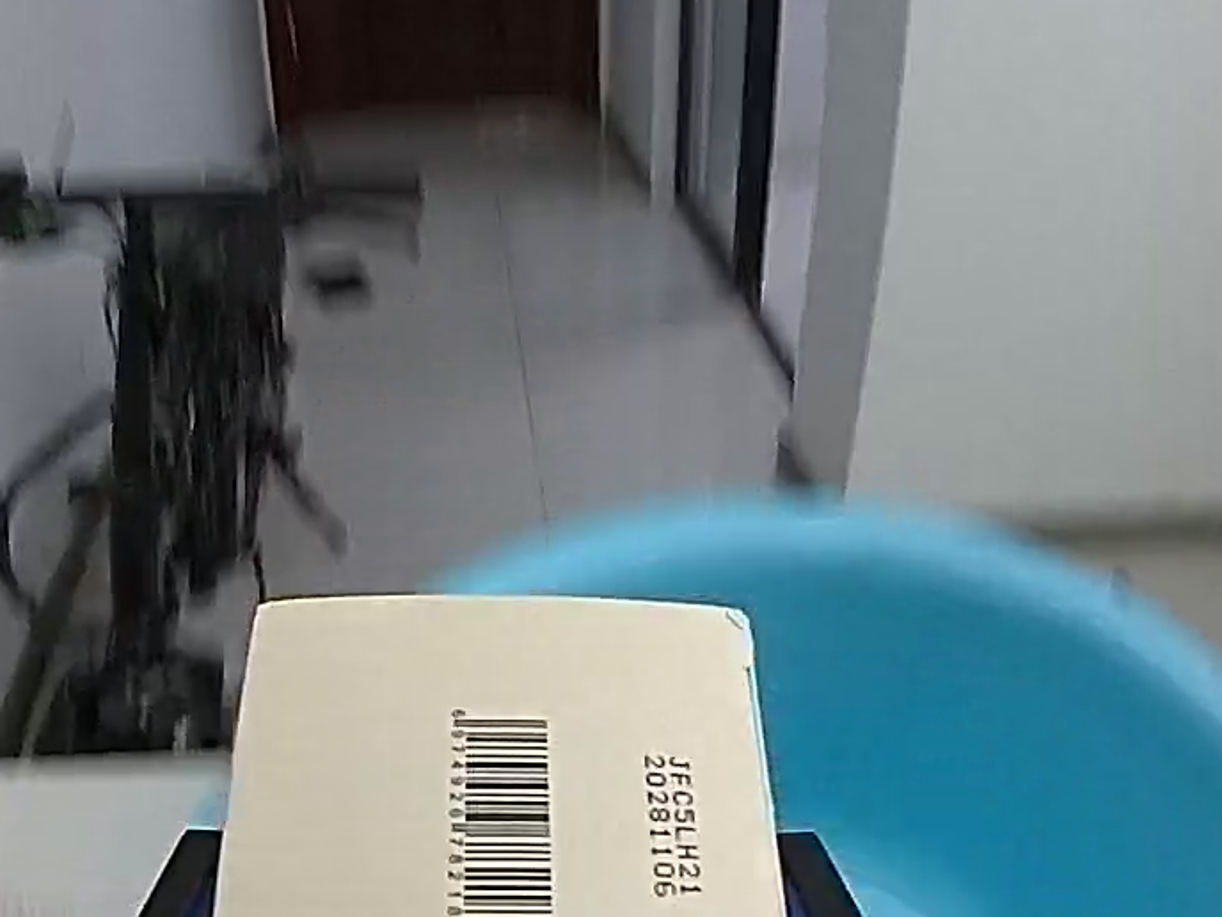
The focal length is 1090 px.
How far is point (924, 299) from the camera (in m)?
1.458
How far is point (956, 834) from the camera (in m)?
0.320
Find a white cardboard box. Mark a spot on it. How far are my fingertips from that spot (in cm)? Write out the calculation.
Where the fingertips would meet: at (497, 855), depth: about 13.1 cm
White cardboard box: at (496, 891), depth: about 10.2 cm
Ahead = object depth - fingertip depth = 10.2 - 13.1 = -2.9 cm
Right of the fingertips: about 0.0 cm
Down from the fingertips: about -0.4 cm
Distance = sqrt(ahead^2 + right^2 + down^2) = sqrt((-2.9)^2 + 0.0^2 + (-0.4)^2) = 2.9 cm
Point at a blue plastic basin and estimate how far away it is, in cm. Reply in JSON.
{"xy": [1048, 795], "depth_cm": 29.3}
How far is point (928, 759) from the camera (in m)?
0.314
